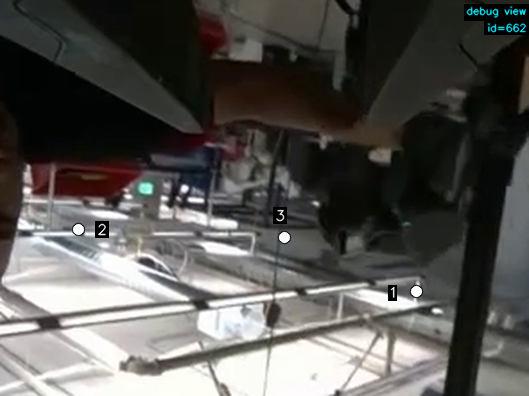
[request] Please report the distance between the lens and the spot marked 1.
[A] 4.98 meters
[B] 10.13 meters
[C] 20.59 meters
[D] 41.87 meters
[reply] A
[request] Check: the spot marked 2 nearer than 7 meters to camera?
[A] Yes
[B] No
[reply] A
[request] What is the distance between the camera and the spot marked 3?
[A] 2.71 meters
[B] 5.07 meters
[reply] B
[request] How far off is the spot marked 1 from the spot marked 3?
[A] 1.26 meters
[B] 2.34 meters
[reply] A
